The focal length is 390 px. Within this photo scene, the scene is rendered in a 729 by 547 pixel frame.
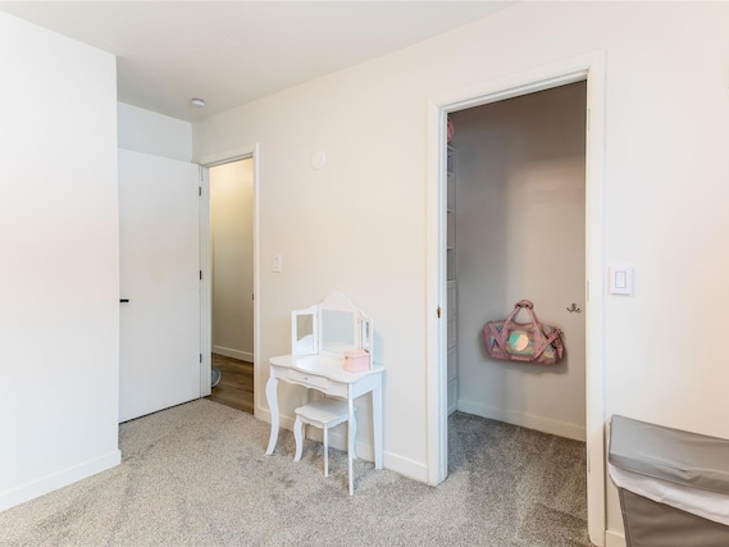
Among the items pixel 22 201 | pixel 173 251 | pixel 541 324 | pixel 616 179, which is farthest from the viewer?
pixel 173 251

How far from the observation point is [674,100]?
4.87ft

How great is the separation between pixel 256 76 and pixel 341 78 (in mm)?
579

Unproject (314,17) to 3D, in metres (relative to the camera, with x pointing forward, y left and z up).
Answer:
(1.98, 0.25, 1.28)

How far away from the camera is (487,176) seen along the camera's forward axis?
3039mm

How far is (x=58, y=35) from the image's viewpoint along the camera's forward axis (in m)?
2.20

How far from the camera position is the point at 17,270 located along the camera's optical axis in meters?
2.07

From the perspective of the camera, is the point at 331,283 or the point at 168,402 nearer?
the point at 331,283

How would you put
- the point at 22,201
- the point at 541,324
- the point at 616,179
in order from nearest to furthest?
1. the point at 616,179
2. the point at 22,201
3. the point at 541,324

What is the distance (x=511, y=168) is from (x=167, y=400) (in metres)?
3.30

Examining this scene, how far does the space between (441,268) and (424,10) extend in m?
1.27

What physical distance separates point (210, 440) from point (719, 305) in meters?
2.87

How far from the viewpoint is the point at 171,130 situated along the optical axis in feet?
11.2

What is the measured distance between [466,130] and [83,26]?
2.50 metres

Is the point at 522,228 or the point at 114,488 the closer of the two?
the point at 114,488

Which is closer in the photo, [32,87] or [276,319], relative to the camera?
[32,87]

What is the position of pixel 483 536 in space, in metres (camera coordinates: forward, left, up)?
(1.73, -0.53, -1.16)

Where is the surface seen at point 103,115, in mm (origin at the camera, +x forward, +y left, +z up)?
(2377, 1539, 930)

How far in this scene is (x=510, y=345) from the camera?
9.29 ft

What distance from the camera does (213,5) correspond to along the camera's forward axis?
1.90 metres

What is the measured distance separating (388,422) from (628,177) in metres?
1.76

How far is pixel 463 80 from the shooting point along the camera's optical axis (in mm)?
2026

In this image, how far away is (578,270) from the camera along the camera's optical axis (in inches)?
105
